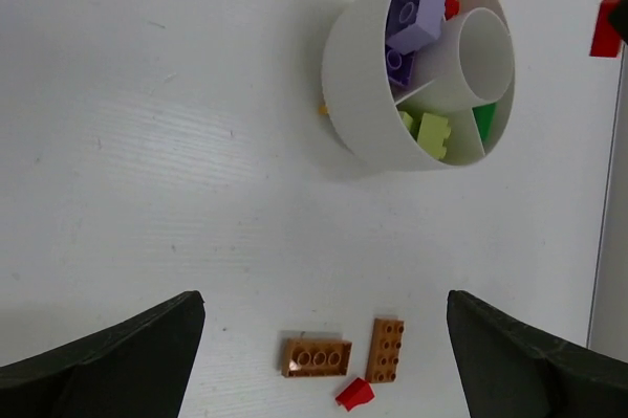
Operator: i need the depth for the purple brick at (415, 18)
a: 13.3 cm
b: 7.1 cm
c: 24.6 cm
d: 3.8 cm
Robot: c: 24.6 cm
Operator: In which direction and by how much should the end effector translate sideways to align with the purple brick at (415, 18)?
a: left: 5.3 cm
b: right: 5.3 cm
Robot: b: right: 5.3 cm
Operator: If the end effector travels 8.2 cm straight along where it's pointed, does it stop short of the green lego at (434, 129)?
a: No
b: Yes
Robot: b: Yes
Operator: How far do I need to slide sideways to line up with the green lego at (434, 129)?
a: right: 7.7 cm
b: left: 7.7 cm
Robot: a: right: 7.7 cm
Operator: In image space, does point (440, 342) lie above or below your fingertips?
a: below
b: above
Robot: a: below
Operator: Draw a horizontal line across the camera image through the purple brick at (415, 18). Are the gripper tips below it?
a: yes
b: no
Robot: a: yes
